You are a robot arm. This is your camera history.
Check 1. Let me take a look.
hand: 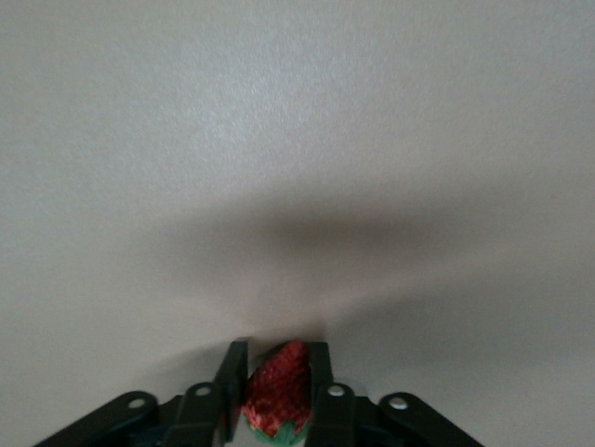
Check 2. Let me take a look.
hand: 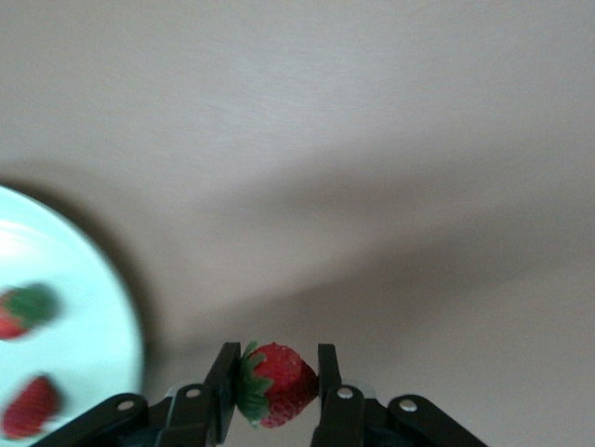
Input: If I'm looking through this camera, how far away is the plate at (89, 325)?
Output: About 232 mm.
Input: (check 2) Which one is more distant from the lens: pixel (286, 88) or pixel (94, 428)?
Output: pixel (286, 88)
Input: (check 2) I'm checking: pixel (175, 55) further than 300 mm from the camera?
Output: Nope
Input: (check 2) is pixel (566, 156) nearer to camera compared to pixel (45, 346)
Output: Yep
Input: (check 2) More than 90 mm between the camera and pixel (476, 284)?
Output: Yep
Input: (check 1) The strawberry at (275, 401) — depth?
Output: Maybe 135 mm.
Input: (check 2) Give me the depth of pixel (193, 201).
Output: It's about 216 mm away.
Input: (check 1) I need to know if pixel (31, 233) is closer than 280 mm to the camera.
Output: Yep
